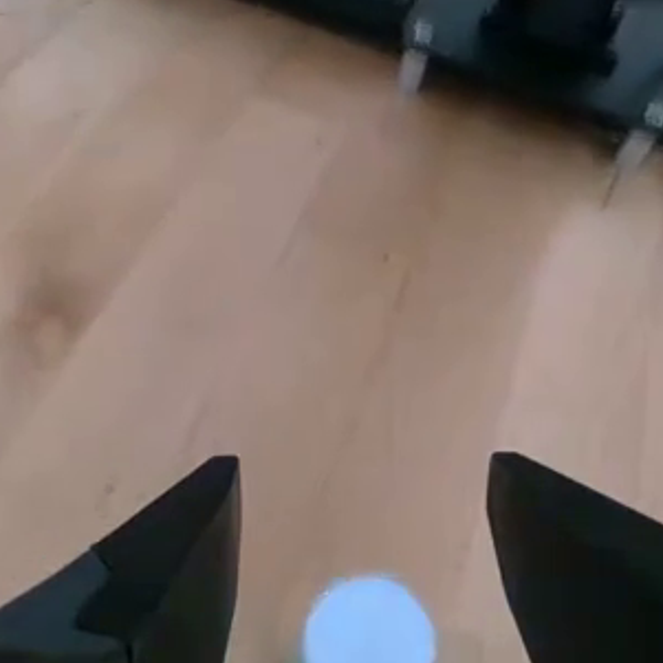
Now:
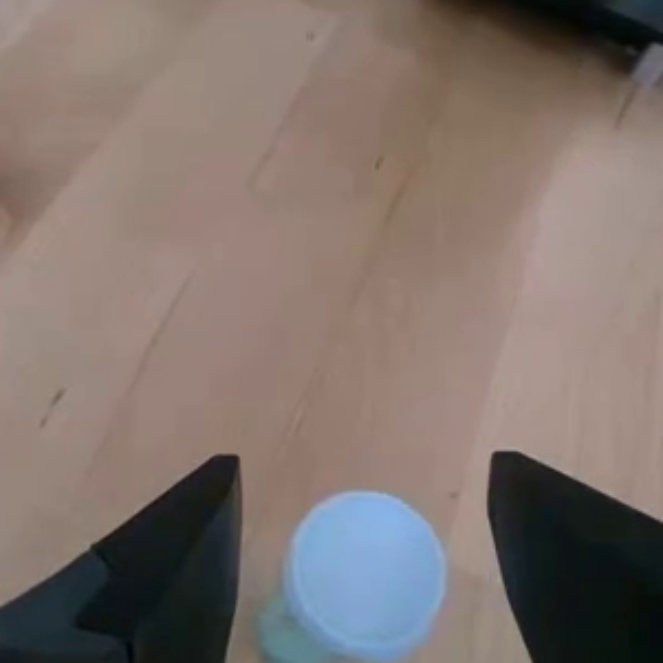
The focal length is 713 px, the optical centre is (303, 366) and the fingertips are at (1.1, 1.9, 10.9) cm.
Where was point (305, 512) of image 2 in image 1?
[318, 597]
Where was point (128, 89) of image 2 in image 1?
[162, 203]
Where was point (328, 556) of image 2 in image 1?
[336, 633]
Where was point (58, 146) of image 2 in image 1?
[102, 259]
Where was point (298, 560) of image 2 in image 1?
[311, 637]
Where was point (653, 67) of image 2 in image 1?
[635, 151]
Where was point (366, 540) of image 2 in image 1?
[369, 623]
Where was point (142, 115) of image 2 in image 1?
[174, 226]
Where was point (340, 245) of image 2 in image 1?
[351, 337]
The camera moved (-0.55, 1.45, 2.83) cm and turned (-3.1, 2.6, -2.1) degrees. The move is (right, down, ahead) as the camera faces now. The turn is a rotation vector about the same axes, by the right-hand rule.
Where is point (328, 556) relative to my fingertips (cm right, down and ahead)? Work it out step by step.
Match in image 1: (336, 633)
Lens distortion: small
With the camera's turn undone = (336, 633) rotated by (3.1, -2.6, 2.1) degrees = (294, 590)
Parallax in x = 294 − 328 = -34 px
Pixels from centre = 294 − 303 = -9 px
Depth = (focal length × move right − pixels from centre × move ahead) / parallax = (713 × (-0.55) − (-9) × 2.83) / (-34) = (-392.15 − (-25.47)) / (-34) = -366.68 / (-34) = 10.8 cm
Right of the camera = (x − centre x) × depth / focal length = (328 − 303) × 10.8 / 713 = 0.4 cm
Down from the camera = (y − centre y) × depth / focal length = (556 − 366) × 10.8 / 713 = 2.9 cm
Offset = (right, down, depth) − fingertips = (0.4, 2.9, 10.8) − (1.1, 1.9, 10.9) = (-0.7, 1.0, -0.1) cm
Between the fingers? yes
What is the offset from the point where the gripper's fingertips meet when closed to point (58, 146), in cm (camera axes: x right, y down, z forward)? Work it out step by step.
Match in image 1: (102, 259)
Lens distortion: small
With the camera's turn undone = (102, 259) rotated by (3.1, -2.6, 2.1) degrees = (69, 209)
Parallax in y = 209 − 146 = 63 px
Pixels from centre = 209 − 366 = -157 px
Depth = (focal length × move down − pixels from centre × move ahead) / parallax = (713 × 1.45 − (-157) × 2.83) / 63 = (1033.85 − (-444.31)) / 63 = 1478.16 / 63 = 23.5 cm
Right of the camera = (x − centre x) × depth / focal length = (58 − 303) × 23.5 / 713 = -8.1 cm
Down from the camera = (y − centre y) × depth / focal length = (146 − 366) × 23.5 / 713 = -7.3 cm
Offset = (right, down, depth) − fingertips = (-8.1, -7.3, 23.5) − (1.1, 1.9, 10.9) = (-9.2, -9.2, 12.6) cm
Between the fingers? no
